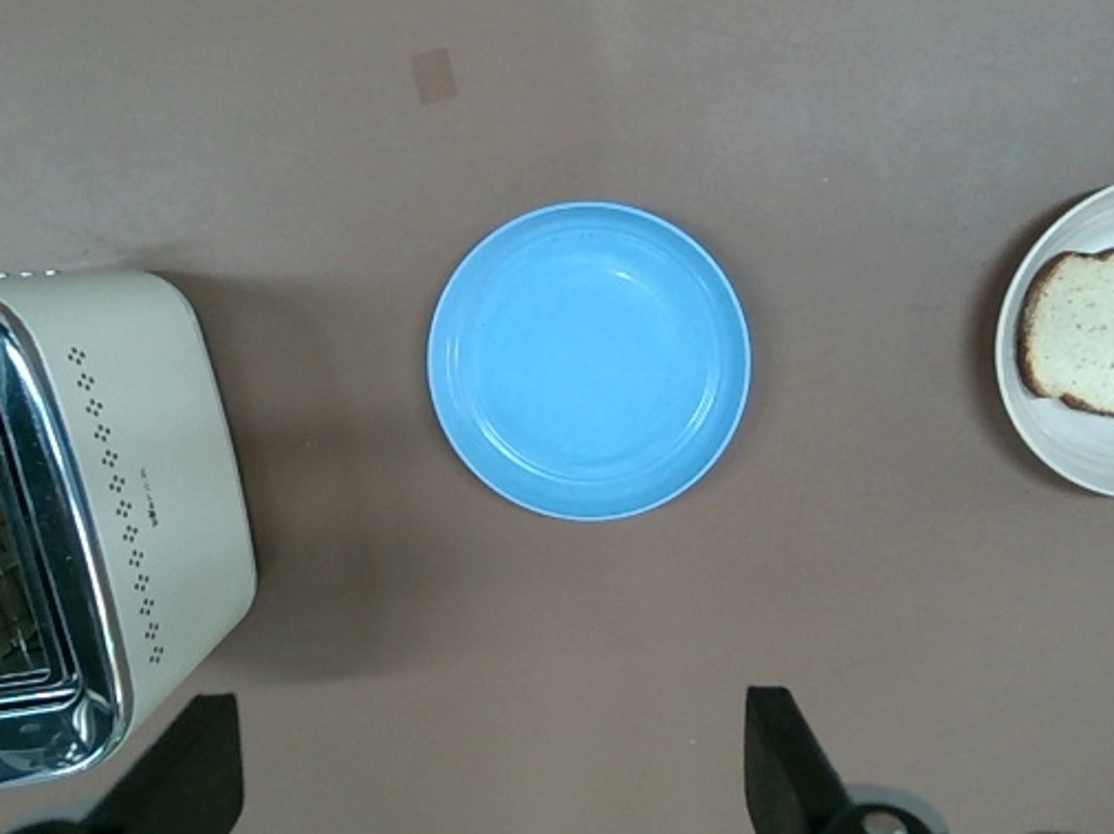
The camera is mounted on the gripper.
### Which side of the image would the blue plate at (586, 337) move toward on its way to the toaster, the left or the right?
Left.

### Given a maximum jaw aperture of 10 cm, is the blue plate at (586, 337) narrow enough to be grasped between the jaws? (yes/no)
No.

